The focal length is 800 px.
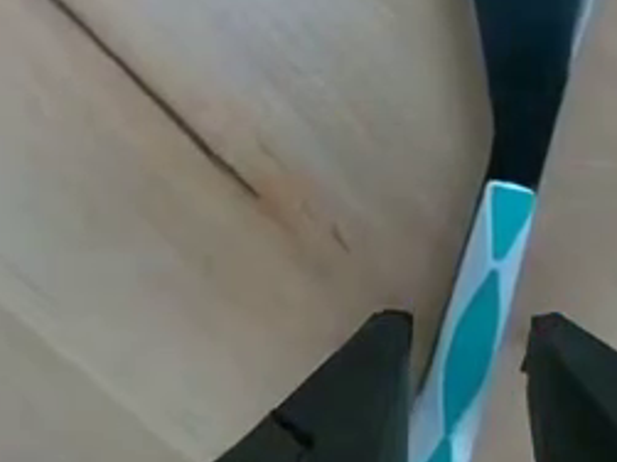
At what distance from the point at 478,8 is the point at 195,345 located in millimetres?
63

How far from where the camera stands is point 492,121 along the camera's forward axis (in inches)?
4.08

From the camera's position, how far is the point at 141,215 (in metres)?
0.116

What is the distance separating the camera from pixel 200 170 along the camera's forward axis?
11.2cm

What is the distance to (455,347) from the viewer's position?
11.0 centimetres

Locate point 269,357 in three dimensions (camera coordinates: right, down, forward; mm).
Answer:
(-5, 19, 121)

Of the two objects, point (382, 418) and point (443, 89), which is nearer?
point (382, 418)

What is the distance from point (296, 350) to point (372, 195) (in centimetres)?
2.7

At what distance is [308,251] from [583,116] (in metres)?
0.042

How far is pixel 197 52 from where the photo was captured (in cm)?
10.6

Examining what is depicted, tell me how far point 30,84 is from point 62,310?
1.32 inches

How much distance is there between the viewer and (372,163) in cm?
10.8

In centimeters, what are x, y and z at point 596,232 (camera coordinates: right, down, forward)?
(4.0, 0.0, 10.6)

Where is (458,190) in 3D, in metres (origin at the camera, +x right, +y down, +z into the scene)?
(0.021, -0.006, 0.107)

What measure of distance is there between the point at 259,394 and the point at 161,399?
1.5cm

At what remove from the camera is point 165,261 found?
11.8 cm

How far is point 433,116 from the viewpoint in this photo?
0.342 ft

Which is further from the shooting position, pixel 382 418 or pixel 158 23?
pixel 158 23

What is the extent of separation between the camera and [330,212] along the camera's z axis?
0.111m

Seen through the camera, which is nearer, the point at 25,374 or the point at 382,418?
the point at 382,418

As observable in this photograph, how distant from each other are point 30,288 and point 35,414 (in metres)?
0.022
